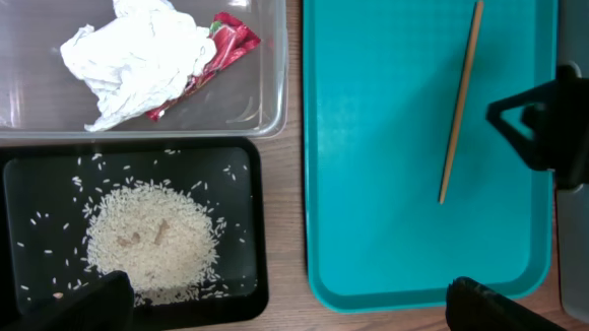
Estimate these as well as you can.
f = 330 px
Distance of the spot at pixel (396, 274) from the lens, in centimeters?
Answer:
38.9 cm
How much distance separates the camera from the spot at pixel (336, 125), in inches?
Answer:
14.7 in
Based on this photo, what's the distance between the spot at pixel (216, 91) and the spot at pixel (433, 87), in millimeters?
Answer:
247 mm
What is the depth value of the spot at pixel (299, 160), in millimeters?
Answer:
371 mm
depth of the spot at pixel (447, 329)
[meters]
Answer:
0.404 m
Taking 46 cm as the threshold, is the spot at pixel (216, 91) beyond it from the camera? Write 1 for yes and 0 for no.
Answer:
0
